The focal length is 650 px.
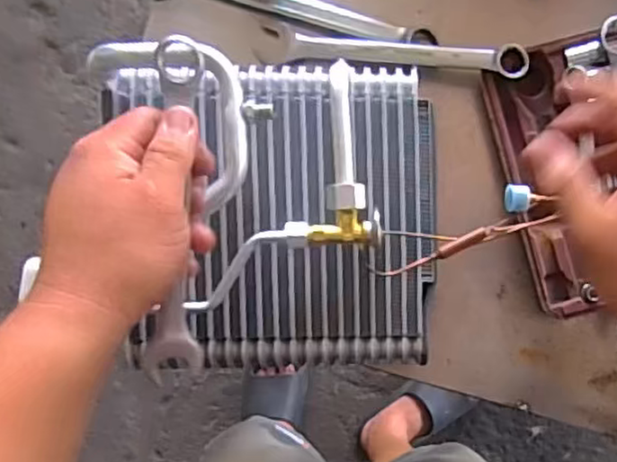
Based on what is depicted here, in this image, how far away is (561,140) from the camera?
1.120 feet

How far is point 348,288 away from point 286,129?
127 millimetres

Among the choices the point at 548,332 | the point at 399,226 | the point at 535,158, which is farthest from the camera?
the point at 548,332

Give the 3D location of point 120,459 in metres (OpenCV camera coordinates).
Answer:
(-0.373, 0.473, 1.384)

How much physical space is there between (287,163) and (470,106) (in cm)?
18.7

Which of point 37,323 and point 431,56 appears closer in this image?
point 37,323

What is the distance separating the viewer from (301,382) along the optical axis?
1334 mm

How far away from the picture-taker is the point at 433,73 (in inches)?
23.66

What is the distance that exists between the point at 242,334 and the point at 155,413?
0.97 metres

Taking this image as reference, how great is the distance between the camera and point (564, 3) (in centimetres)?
57.0

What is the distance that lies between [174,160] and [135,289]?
7.5 cm

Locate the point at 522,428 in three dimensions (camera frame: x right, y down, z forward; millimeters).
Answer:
(452, 419, 1279)

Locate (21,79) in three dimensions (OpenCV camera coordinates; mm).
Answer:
(-548, -288, 1501)

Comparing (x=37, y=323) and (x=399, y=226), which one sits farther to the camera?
(x=399, y=226)

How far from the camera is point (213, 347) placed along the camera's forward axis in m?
0.51

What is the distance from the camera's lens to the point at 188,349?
1.392 ft

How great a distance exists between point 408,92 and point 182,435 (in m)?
1.07

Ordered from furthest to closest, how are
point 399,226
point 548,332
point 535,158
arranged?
point 548,332 > point 399,226 > point 535,158

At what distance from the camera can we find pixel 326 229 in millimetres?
469

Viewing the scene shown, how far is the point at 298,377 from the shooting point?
4.368ft

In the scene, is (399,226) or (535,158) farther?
(399,226)

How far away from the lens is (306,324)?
0.50 metres

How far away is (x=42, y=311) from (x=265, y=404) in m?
1.02
